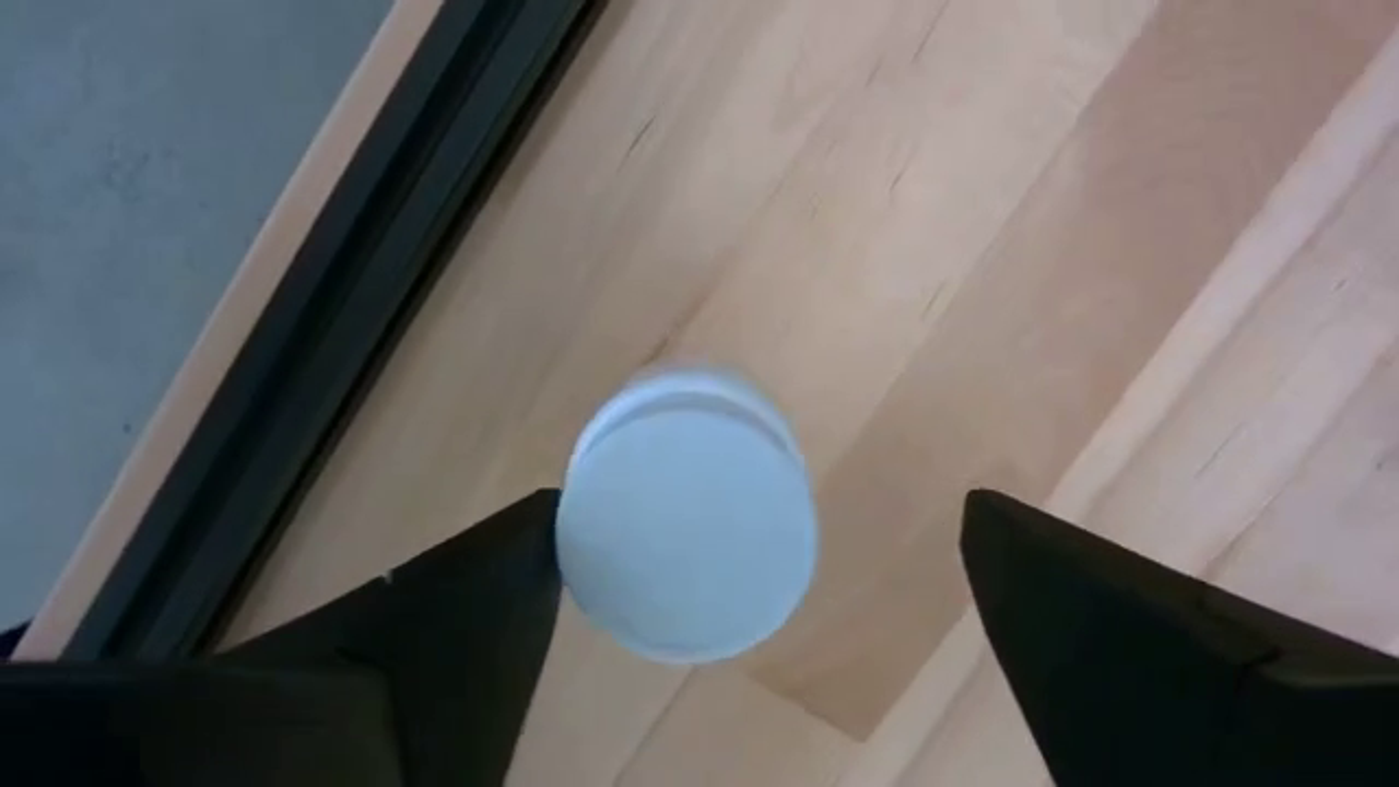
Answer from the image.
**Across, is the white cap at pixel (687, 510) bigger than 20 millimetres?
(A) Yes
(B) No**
A

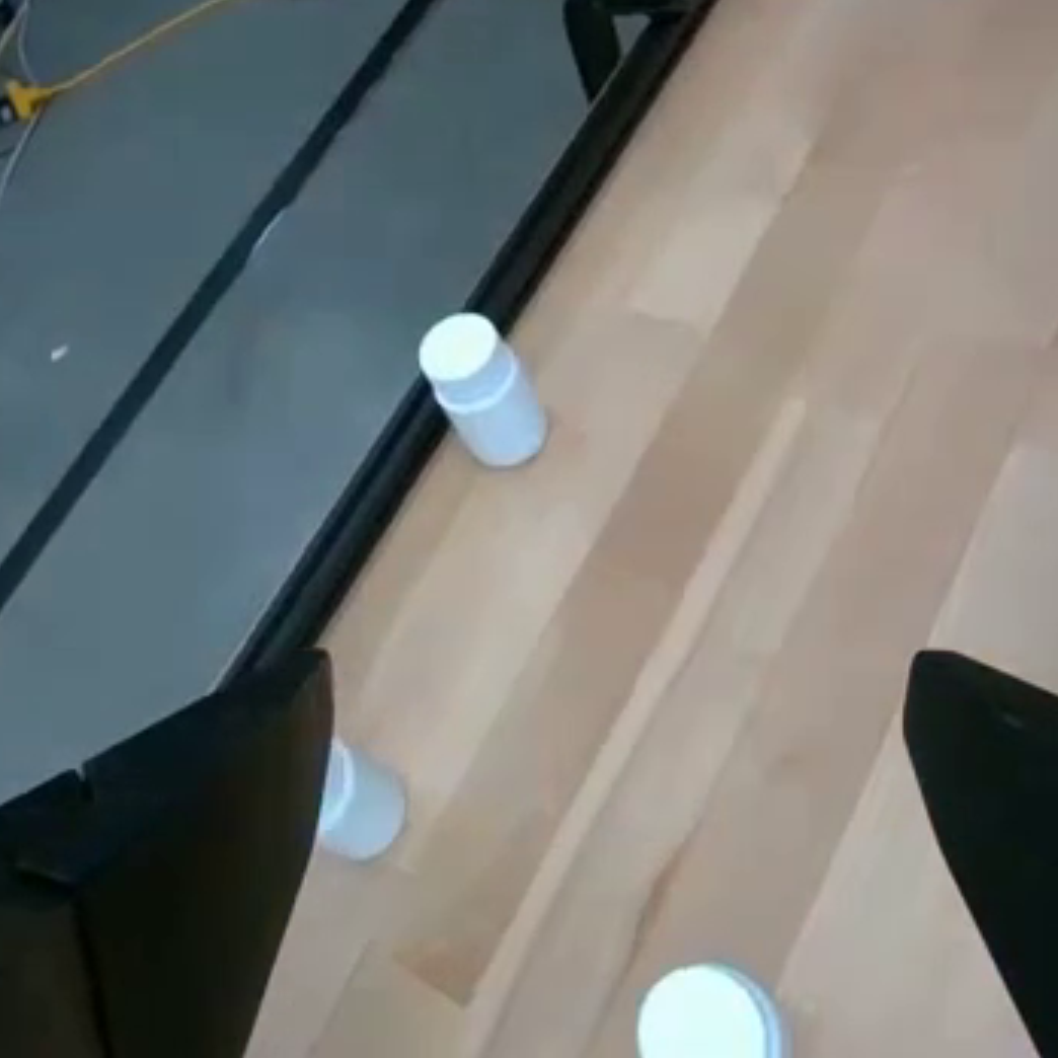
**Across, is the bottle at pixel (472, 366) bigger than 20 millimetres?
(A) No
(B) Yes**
B

